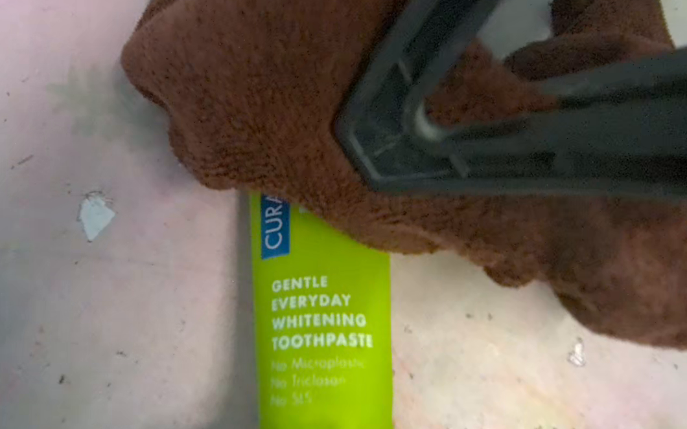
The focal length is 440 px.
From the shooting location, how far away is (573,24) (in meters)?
0.138

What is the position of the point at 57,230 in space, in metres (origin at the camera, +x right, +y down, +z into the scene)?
(-0.078, 0.004, 0.116)

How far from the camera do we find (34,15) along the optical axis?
0.425ft

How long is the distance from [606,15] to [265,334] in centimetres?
13.0

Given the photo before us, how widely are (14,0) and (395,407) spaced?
15.8 centimetres

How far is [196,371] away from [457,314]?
6.9 centimetres

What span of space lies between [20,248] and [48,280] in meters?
0.012

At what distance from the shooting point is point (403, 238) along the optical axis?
0.088 meters

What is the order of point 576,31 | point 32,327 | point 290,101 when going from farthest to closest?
point 576,31
point 32,327
point 290,101

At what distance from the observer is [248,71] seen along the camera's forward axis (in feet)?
0.252

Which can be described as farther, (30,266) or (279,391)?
(30,266)

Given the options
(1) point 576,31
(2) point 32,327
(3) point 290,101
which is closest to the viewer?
(3) point 290,101

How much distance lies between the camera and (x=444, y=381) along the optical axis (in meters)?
0.114

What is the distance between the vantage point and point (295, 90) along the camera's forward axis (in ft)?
0.247

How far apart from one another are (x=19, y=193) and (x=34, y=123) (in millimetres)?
20

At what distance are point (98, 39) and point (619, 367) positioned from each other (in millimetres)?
175

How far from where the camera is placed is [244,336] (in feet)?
0.371

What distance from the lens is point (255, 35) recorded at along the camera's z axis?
74 mm

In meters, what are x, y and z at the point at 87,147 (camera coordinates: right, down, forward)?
(-0.074, -0.018, 0.122)

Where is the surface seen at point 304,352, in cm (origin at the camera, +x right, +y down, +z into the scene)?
(-0.8, 2.6, 8.8)

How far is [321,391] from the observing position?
8.6 centimetres

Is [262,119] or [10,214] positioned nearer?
[262,119]

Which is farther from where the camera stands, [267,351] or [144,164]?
[144,164]
